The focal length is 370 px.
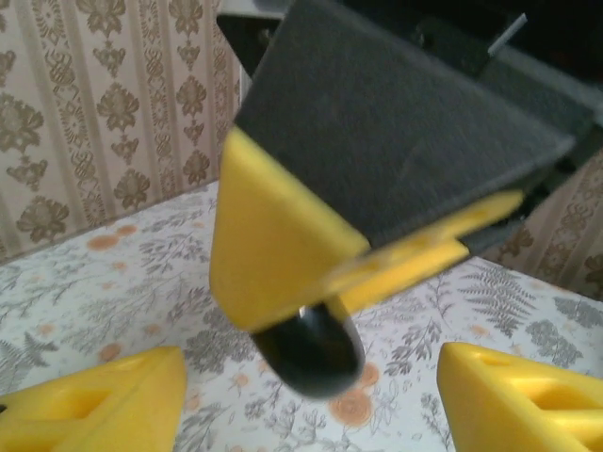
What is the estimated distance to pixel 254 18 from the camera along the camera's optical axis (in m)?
0.129

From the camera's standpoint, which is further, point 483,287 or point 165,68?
point 165,68

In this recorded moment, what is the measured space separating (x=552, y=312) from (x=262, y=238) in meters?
0.533

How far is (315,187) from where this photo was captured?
0.197 feet

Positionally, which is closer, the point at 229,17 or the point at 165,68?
the point at 229,17

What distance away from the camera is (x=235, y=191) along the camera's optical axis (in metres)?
0.067

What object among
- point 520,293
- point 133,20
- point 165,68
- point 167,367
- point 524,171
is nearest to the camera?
point 524,171

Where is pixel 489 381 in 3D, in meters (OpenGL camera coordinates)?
(0.034, -0.029, -0.067)

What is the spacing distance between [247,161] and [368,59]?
0.089 feet

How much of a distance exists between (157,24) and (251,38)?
531 millimetres

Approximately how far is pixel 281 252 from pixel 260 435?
0.975 ft

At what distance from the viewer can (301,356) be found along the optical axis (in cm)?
8.0

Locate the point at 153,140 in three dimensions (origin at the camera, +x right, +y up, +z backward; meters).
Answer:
(-0.261, 0.148, -0.628)

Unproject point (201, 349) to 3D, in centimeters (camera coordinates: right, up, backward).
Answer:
(-10.6, -12.7, -37.6)

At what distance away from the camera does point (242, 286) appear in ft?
0.240

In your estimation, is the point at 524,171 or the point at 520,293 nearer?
the point at 524,171

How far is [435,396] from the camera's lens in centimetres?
35.0

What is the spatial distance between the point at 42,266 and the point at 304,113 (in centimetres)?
53.0

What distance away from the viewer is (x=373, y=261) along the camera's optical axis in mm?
66

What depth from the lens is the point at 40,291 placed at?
16.85 inches

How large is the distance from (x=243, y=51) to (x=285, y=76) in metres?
0.092

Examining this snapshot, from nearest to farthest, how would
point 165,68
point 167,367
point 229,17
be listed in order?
point 167,367, point 229,17, point 165,68

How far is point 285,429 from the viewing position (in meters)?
0.311
